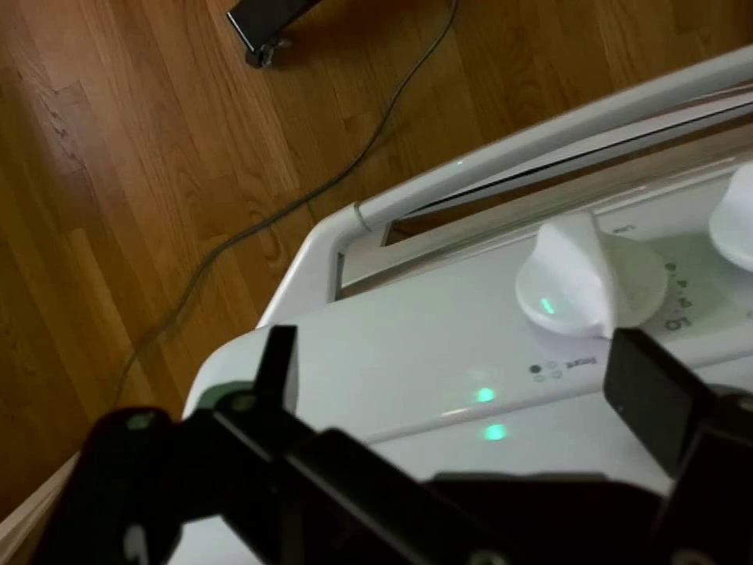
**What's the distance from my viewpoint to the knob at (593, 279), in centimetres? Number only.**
19.0

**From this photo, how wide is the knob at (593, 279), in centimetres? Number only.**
4.6

